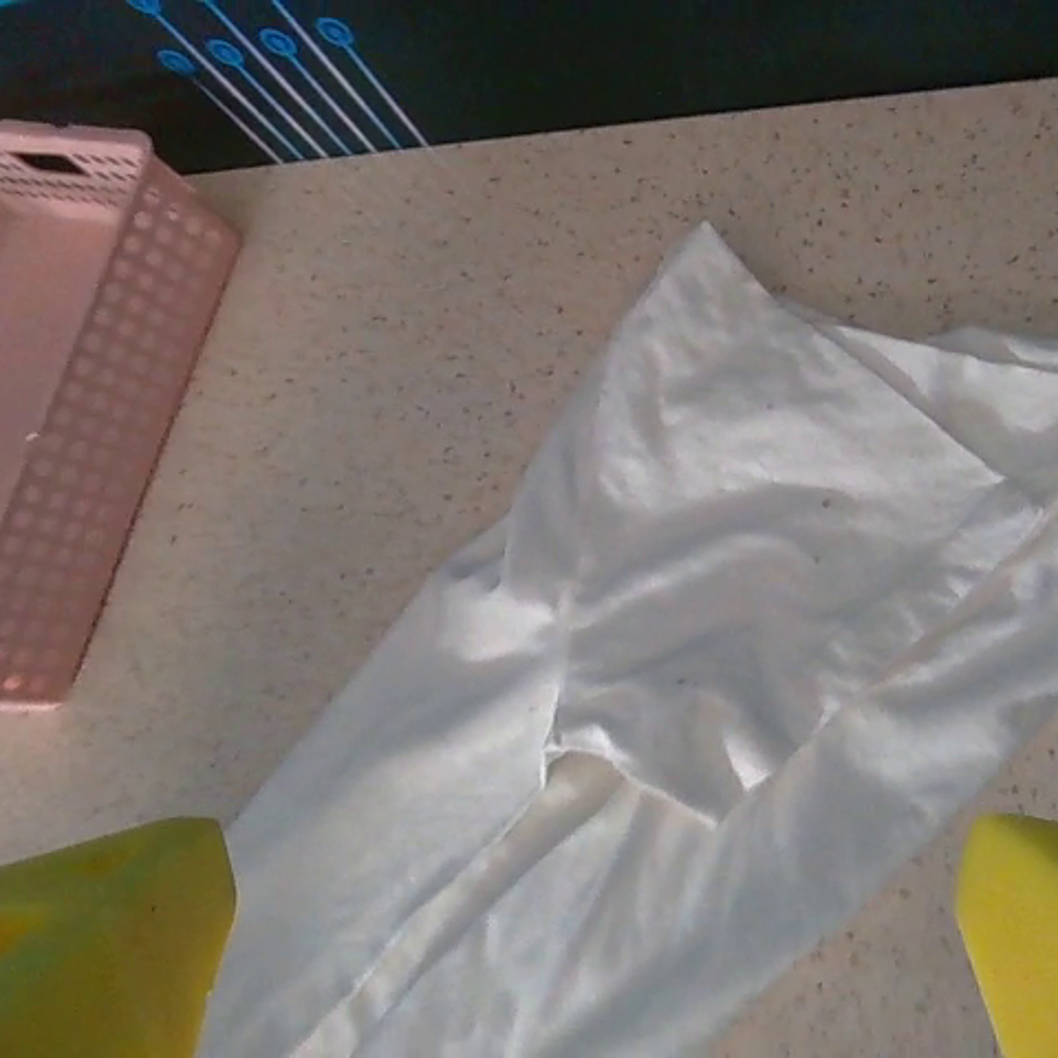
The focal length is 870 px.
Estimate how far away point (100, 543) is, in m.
0.499
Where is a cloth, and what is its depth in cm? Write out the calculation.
Pixel: (807, 560)
Edge pixels: (517, 496), (880, 883)
Size in pixels = sqrt((880 - 517)^2 + (883 - 496)^2) = 531 px
Physical size ≈ 22.8 cm
Depth = focal length * physical size / size in pixels = 870 * 22.8 / 531 = 37.4 cm
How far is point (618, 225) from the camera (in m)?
0.436
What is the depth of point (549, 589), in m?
0.402
